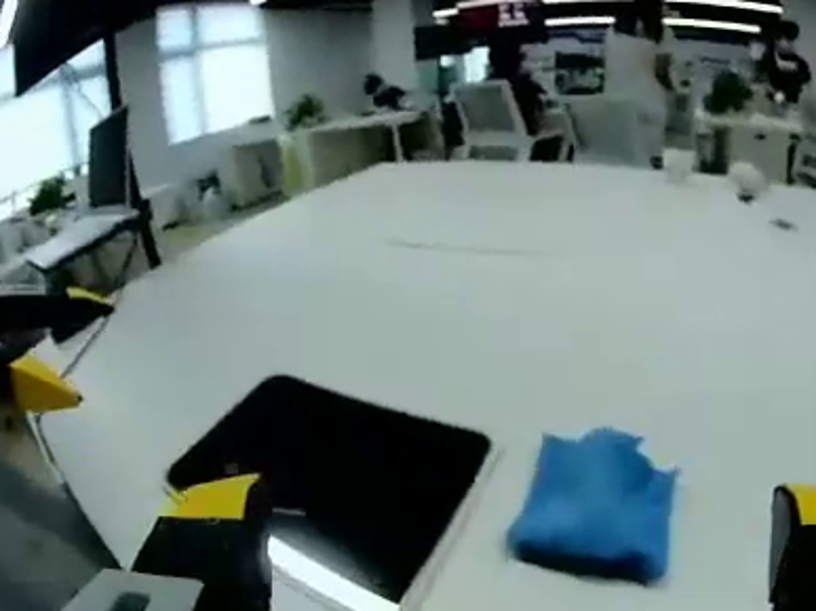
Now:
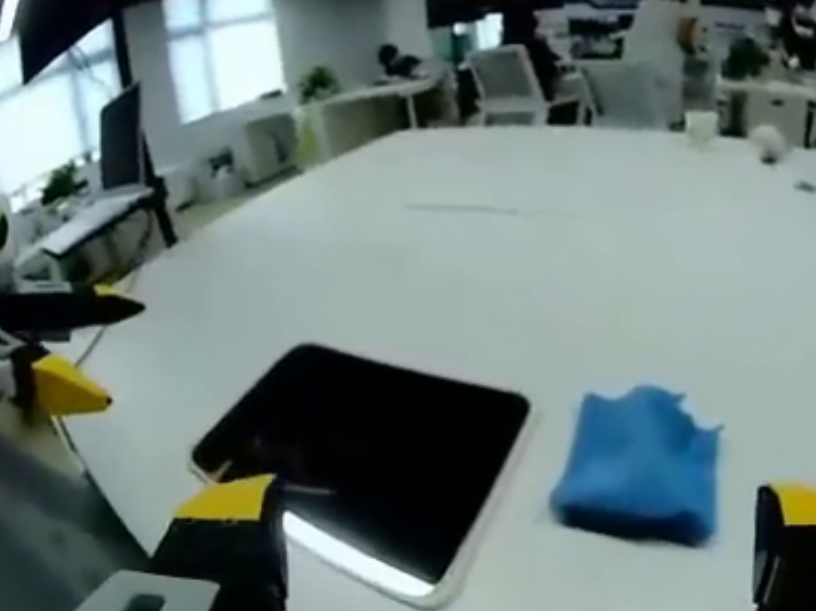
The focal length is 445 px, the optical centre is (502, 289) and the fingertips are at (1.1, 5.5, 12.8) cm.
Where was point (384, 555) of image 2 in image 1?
[347, 577]
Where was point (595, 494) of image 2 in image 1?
[550, 532]
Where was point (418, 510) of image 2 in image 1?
[381, 537]
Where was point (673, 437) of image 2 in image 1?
[630, 479]
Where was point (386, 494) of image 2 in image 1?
[350, 521]
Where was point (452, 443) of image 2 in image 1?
[414, 475]
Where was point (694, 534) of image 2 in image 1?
[647, 573]
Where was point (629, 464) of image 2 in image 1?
[585, 504]
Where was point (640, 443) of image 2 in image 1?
[596, 484]
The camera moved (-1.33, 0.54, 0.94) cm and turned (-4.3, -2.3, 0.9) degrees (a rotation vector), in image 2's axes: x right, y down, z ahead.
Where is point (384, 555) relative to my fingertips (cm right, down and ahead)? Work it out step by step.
In image 1: (347, 577)
Lens distortion: too large to triangulate
Estimated depth ~ 20.5 cm
Right of the camera ~ -6.4 cm
Down from the camera ~ 14.5 cm
From the fingertips = (right, down, depth) - fingertips = (-6.4, 14.5, 20.5) - (1.1, 5.5, 12.8) = (-7.5, 9.0, 7.7) cm
Between the fingers? no
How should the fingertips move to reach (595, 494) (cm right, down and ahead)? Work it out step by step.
In image 1: (550, 532)
Lens distortion: too large to triangulate
Estimated depth ~ 21.2 cm
Right of the camera ~ 4.9 cm
Down from the camera ~ 10.7 cm
From the fingertips = (right, down, depth) - fingertips = (4.9, 10.7, 21.2) - (1.1, 5.5, 12.8) = (3.8, 5.2, 8.4) cm
Between the fingers? no
